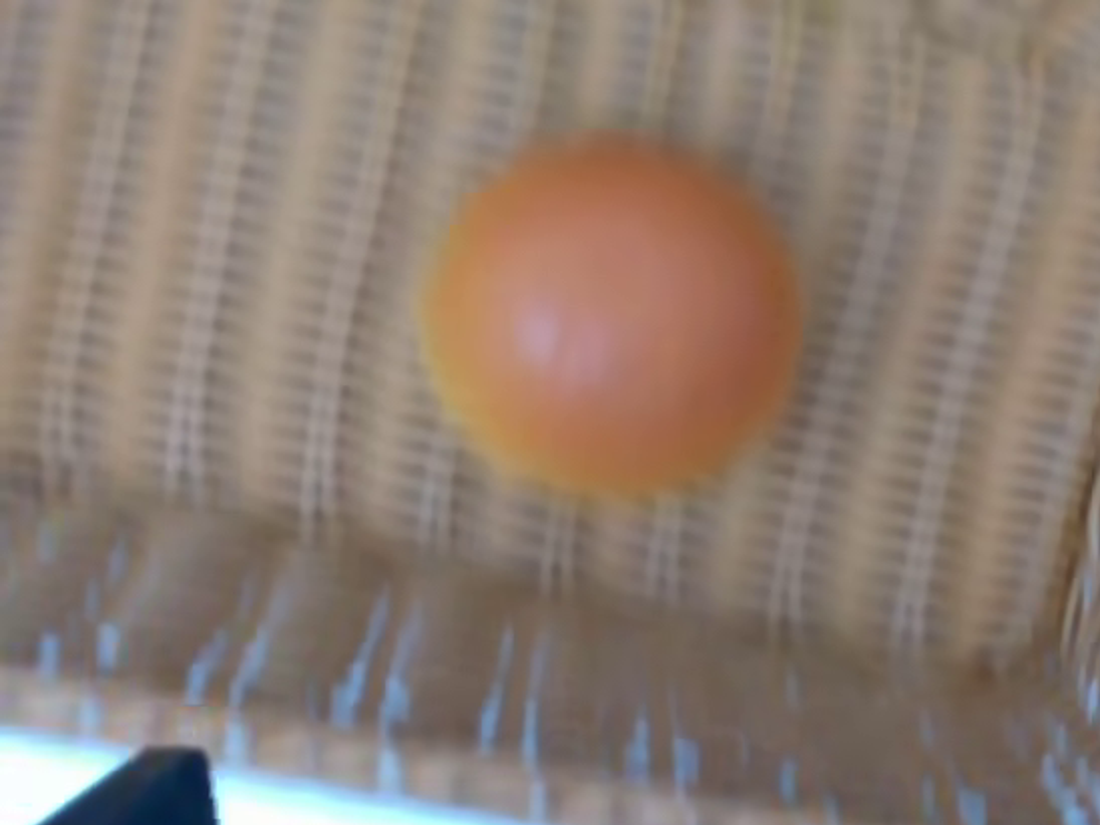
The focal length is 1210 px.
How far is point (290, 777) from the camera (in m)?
0.190
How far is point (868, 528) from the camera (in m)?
0.242
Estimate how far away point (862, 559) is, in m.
0.243
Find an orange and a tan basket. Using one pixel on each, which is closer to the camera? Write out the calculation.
Orange: at (613, 326), depth ≈ 19.2 cm
Tan basket: at (886, 661), depth ≈ 24.1 cm
Comparison: 19.2 < 24.1
Closer: orange
